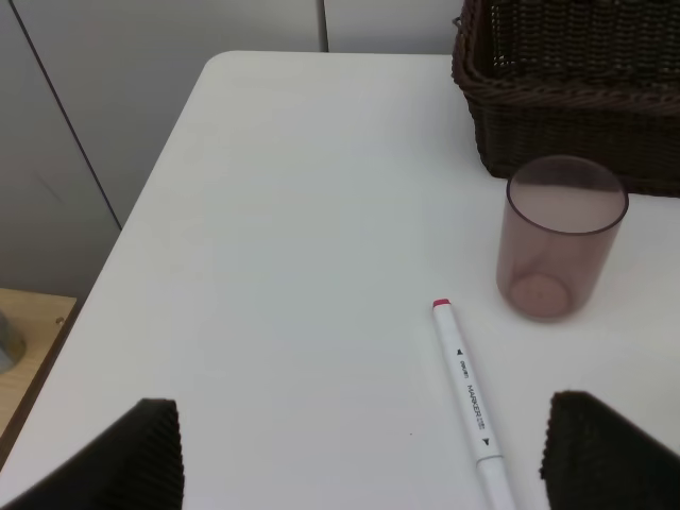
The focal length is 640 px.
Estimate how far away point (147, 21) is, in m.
0.73
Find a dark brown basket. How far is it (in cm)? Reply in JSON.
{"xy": [560, 77], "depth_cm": 61.3}
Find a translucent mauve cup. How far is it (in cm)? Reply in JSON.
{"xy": [567, 204], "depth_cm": 41.6}
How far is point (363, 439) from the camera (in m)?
0.40
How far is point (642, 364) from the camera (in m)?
0.42
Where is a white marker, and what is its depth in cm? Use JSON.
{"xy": [475, 417], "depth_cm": 39.5}
